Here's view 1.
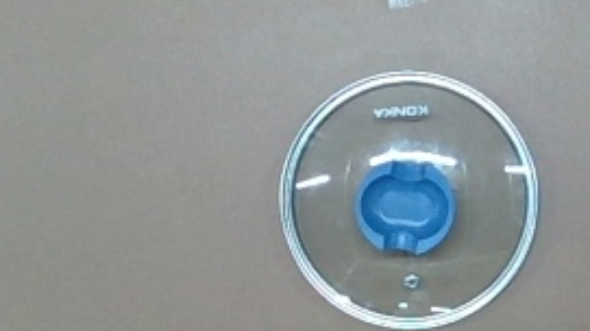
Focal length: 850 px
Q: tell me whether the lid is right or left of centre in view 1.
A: Right.
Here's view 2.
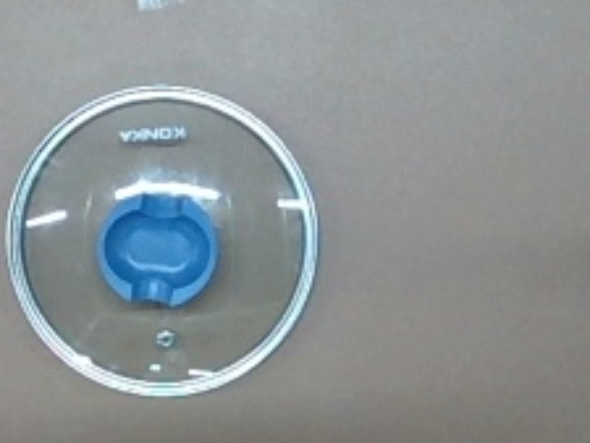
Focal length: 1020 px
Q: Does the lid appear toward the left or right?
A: Left.
